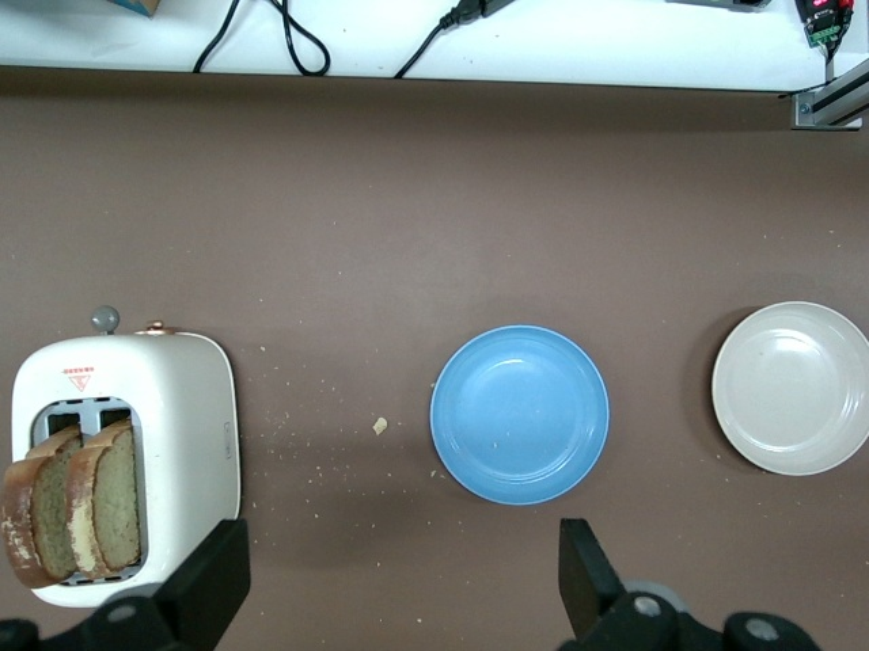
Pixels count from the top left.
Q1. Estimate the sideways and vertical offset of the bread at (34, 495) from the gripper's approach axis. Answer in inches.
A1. 10.9 in left / 2.8 in down

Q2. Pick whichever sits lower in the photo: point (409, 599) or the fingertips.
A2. point (409, 599)

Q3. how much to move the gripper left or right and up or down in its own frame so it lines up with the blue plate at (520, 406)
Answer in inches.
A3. 4.0 in right / 2.4 in down

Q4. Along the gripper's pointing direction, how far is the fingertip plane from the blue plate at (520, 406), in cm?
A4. 42.7 cm

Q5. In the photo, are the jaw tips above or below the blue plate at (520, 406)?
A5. below

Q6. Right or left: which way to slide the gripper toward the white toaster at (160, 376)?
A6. left

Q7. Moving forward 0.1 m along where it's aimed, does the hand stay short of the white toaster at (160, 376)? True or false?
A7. true

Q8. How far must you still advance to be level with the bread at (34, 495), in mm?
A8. 199 mm

